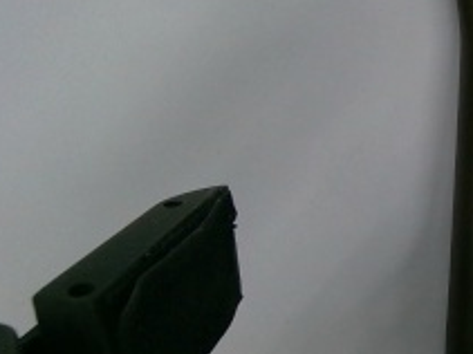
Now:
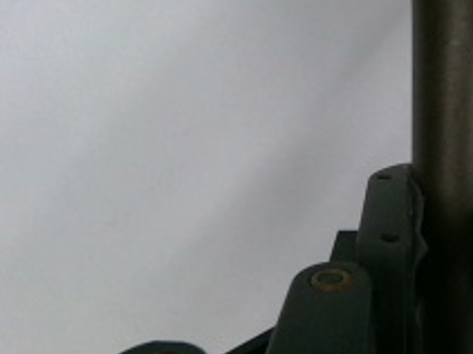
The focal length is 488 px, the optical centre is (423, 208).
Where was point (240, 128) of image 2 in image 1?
[276, 146]
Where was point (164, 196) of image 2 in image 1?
hidden
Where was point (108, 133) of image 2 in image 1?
[140, 148]
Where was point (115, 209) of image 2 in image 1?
hidden
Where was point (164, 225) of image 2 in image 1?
hidden
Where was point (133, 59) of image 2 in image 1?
[171, 74]
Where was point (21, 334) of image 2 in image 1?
out of view
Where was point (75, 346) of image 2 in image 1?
out of view
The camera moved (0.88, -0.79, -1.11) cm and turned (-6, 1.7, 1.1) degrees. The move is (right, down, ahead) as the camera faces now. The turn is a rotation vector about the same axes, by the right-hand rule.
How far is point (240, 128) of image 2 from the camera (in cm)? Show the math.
Same point in image 1: (276, 146)
Lens distortion: small
Without the rotation = (276, 146) rotated by (6, -1.7, -1.1) degrees = (255, 95)
Parallax in y = 95 − 128 = -33 px
Pixels from centre = 95 − 208 = -113 px
Depth = (focal length × move down − pixels from centre × move ahead) ÷ parallax = (488 × (-0.79) − (-113) × (-1.11)) ÷ (-33) = (-385.52 − 125.43) ÷ (-33) = -510.95 ÷ (-33) = 15.5 cm
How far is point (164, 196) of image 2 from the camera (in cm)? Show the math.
Same point in image 1: hidden, so can't triangulate
Estimated depth ≈ 15.8 cm
